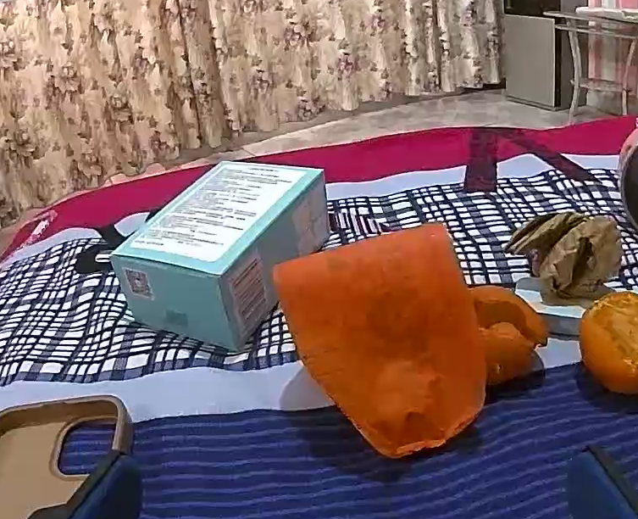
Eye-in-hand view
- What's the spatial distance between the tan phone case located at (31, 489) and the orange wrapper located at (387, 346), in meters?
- approx 0.152 meters
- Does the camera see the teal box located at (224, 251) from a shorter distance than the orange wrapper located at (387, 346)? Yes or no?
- no
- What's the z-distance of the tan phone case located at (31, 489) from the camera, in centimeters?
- It's 17.1 centimeters away.
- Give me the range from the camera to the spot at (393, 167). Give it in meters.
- It's roughly 0.372 meters from the lens.
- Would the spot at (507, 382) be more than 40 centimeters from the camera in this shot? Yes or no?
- no
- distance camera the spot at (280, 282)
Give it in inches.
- Estimated at 7.4 inches.
